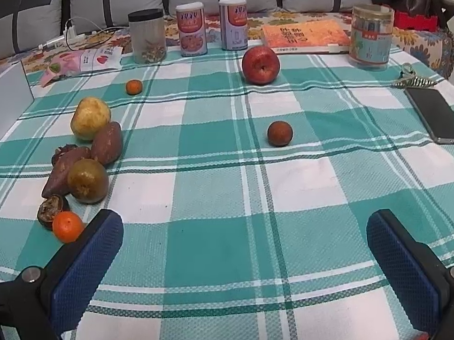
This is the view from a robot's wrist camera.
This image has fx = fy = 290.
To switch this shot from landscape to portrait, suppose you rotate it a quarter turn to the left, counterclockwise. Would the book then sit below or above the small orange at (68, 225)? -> above
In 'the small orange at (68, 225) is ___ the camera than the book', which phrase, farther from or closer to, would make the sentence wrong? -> farther from
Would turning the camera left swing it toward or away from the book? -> away from
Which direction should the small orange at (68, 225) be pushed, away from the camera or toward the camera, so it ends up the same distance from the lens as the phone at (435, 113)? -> away from the camera
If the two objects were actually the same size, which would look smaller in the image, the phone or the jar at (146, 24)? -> the jar
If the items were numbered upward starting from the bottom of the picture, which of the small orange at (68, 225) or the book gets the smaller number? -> the small orange
